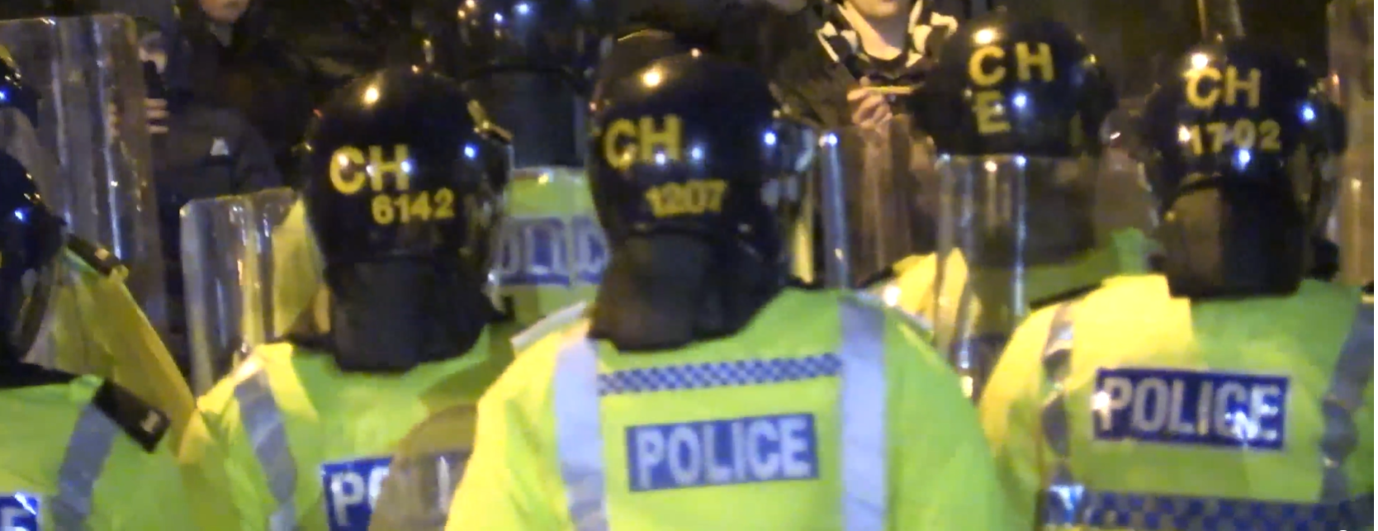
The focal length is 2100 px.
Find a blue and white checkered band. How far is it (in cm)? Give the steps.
Position in the image: (717, 376)
Edges: (599, 384), (840, 364)
Size in the image = √((840 − 599)² + (384 − 364)²) = 242 px
Physical size ≈ 30.3 cm
Distance from the camera = focal length × physical size ÷ size in the image = 2100 × 30.3 ÷ 242 = 262.9 cm
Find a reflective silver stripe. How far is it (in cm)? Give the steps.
Position in the image: (1056, 418)
Edges: (1058, 308), (1058, 520)
Size in the image = 520 − 308 = 212 px
Physical size ≈ 29.9 cm
Distance from the camera = focal length × physical size ÷ size in the image = 2100 × 29.9 ÷ 212 = 296.2 cm
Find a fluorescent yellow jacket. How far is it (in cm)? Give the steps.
Position in the image: (1038, 279)
Edges: (875, 292), (1148, 254)
Size in the image = √((1148 − 875)² + (292 − 254)²) = 276 px
Physical size ≈ 45.8 cm
Distance from the camera = focal length × physical size ÷ size in the image = 2100 × 45.8 ÷ 276 = 348.5 cm
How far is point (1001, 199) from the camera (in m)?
3.430
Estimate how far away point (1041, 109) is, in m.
3.214
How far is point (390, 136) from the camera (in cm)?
286.7
